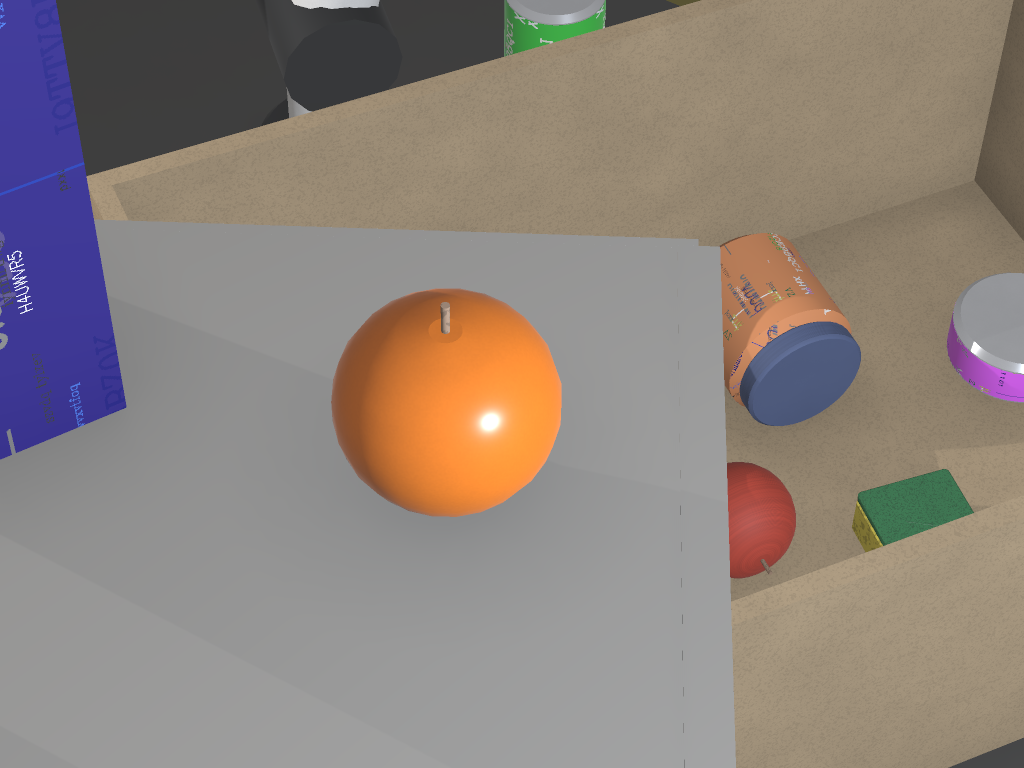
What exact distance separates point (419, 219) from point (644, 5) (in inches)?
15.58

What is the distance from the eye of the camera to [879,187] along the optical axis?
1551 mm

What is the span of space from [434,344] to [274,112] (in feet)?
3.148

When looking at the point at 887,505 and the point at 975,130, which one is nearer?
the point at 887,505

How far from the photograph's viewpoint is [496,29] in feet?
5.544

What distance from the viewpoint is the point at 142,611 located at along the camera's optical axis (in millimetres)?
659

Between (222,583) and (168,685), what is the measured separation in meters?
0.036

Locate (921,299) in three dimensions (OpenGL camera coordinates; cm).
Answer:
(26.2, 5.4, -151.6)

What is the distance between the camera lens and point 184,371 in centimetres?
71.7

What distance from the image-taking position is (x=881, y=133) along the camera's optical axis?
1511 millimetres

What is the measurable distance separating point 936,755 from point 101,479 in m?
0.701

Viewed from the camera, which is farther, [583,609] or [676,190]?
[676,190]

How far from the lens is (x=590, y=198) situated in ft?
4.719

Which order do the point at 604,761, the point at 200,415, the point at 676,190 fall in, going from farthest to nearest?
the point at 676,190 > the point at 200,415 > the point at 604,761

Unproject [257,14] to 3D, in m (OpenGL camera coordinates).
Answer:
(-0.183, 0.265, -1.698)

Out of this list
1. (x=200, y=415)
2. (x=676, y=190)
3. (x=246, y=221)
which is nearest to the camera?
(x=200, y=415)

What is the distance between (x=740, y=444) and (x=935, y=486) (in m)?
0.126

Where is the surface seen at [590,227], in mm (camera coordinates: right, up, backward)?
(48, 96, -1458)

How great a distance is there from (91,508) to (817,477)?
0.798 meters

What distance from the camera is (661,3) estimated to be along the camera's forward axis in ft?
5.611

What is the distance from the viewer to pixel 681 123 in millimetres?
1424

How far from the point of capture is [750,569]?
4.396 ft

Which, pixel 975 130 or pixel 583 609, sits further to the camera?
pixel 975 130
